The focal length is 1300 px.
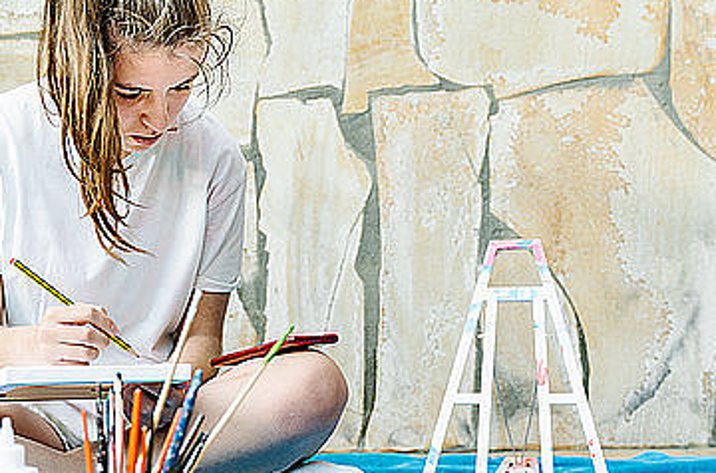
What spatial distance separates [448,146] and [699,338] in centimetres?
59

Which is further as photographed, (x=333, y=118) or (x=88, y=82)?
(x=333, y=118)

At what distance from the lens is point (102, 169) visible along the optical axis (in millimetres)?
1519

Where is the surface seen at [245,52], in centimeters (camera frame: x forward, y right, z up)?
(238, -21, 34)

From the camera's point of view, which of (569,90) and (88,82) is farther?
(569,90)

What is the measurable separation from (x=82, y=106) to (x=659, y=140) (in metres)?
1.31

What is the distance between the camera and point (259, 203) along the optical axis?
7.77 ft

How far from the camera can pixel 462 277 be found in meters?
2.40

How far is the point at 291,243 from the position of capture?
237 centimetres

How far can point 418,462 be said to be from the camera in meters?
2.17

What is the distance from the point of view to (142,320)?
5.37 feet

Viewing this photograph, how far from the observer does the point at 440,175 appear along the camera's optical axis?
2.40 metres

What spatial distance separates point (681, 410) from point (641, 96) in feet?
1.92

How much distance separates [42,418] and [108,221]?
254mm

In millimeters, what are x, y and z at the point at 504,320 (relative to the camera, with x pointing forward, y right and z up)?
(2400, 266, -155)

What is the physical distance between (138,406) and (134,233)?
22.5 inches

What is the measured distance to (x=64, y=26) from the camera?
147cm

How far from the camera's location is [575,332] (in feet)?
7.90

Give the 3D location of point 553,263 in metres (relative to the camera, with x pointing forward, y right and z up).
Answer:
(2.42, 0.36, -0.05)

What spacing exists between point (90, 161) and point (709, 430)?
1.42m

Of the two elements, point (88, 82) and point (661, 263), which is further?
point (661, 263)
